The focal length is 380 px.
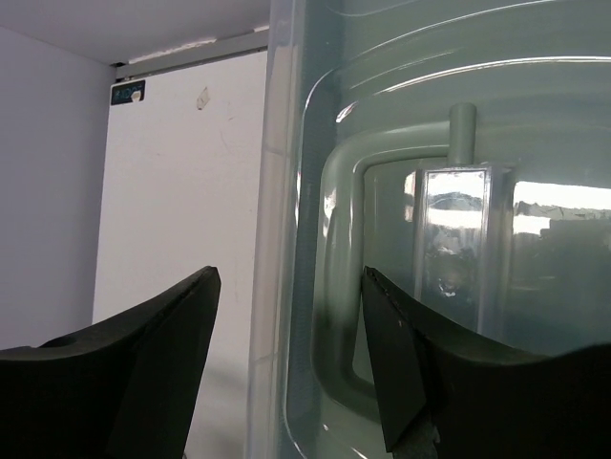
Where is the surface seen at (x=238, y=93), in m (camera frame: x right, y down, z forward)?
(-0.089, -0.186, 0.488)

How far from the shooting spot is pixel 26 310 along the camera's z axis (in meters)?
0.649

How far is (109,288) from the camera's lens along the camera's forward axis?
67.0 cm

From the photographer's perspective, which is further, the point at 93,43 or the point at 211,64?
the point at 93,43

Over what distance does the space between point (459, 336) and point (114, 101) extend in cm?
75.6

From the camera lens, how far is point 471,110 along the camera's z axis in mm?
125

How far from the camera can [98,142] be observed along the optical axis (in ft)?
2.332

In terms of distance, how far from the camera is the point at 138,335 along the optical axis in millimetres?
82

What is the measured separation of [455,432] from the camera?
65 millimetres

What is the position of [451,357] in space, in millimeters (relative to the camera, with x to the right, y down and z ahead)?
(25, 21, 65)

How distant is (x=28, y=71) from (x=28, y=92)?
0.034m

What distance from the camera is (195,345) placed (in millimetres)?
119

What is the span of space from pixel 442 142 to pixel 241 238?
374 mm

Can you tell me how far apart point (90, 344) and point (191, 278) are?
0.056 metres

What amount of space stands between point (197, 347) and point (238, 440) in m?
0.422

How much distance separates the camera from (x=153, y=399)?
8.7 centimetres

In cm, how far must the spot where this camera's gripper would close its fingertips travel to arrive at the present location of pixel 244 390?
37.3

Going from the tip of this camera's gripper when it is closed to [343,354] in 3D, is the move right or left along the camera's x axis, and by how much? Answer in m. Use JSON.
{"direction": "right", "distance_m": 0.021}

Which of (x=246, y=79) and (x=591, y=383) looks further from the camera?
(x=246, y=79)

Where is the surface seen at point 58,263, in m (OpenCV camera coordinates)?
(-0.454, 0.052, 0.681)

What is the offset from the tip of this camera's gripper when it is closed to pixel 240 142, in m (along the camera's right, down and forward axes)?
(-0.079, -0.137, 0.334)

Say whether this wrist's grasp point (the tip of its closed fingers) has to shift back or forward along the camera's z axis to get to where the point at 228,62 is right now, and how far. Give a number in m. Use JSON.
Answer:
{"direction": "forward", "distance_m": 0.352}

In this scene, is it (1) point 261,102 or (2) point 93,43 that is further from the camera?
(2) point 93,43

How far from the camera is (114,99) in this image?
67.7cm

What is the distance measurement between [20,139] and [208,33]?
0.369 meters

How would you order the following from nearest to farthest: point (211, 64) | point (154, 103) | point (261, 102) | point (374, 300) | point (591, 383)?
point (591, 383) → point (374, 300) → point (261, 102) → point (211, 64) → point (154, 103)

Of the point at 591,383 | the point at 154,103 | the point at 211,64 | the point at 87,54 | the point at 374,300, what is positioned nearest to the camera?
the point at 591,383
